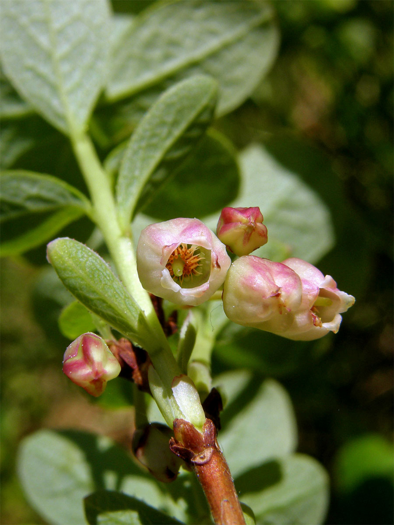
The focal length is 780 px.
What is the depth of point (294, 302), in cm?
3.8
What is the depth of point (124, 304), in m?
0.04
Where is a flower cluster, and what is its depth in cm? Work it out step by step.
Location: (244, 280)
Edge pixels: (139, 239), (344, 311)
Span in pixels = √((344 − 139)² + (311 − 239)²) = 217 px
True span ≈ 1.1 cm
Depth = focal length × true span / span in pixels = 780 × 1.1 / 217 = 4.0 cm
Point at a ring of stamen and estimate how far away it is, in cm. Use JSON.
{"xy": [184, 262], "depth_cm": 4.1}
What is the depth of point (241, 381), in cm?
6.4
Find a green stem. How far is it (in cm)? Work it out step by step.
Location: (121, 252)
Edge pixels: (75, 133), (170, 386)
Span in pixels = √((170 − 75)² + (386 − 133)²) = 270 px
True span ≈ 1.6 cm
Depth = focal length × true span / span in pixels = 780 × 1.6 / 270 = 4.6 cm
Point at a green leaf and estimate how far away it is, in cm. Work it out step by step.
Location: (163, 140)
Edge pixels: (119, 211), (207, 77)
Span in pixels = √((207 − 119)² + (211 − 77)²) = 160 px
True span ≈ 1.0 cm
Depth = focal length × true span / span in pixels = 780 × 1.0 / 160 = 4.9 cm
